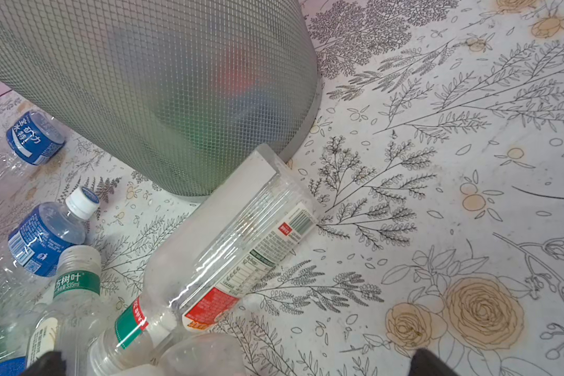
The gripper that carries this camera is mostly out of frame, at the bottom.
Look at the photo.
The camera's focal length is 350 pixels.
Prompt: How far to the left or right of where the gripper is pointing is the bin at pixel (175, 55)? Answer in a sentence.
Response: My estimate is 1.3 inches to the left.

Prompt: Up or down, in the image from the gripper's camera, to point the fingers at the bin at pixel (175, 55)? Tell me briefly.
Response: Up, in its own frame.

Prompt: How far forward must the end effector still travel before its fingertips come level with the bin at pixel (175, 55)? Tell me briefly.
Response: 6.0 inches along the approach axis.

